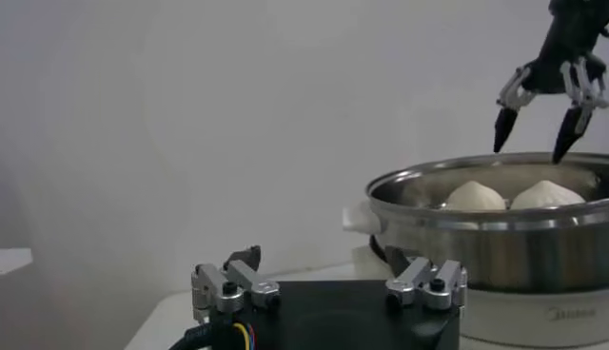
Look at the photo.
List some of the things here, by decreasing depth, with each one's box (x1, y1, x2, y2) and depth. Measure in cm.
- white steamed bun: [443, 181, 506, 211]; 41.6 cm
- white steamed bun: [511, 181, 585, 209]; 35.6 cm
- white electric cooker base: [352, 247, 609, 350]; 26.2 cm
- stainless steel steamer pot: [346, 153, 609, 294]; 24.4 cm

